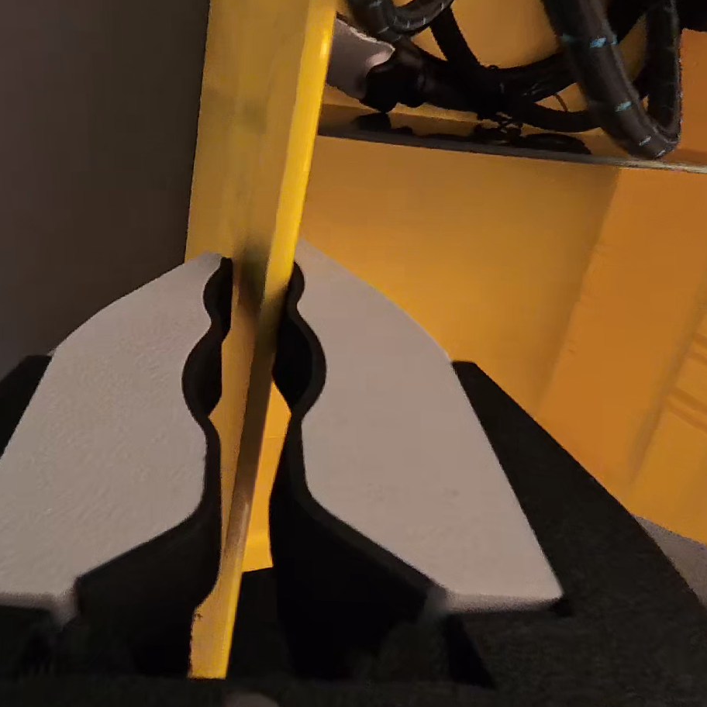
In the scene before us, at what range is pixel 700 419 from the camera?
25.4cm

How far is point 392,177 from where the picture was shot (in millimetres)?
214

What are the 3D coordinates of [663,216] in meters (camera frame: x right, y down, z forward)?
(0.113, -0.053, 0.251)

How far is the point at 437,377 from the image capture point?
96 mm

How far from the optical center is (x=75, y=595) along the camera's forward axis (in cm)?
6.2

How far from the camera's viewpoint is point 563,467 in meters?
0.085

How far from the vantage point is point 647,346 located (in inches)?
10.37

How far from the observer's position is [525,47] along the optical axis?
21.2cm

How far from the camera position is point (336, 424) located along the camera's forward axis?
85 millimetres

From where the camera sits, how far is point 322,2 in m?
0.094
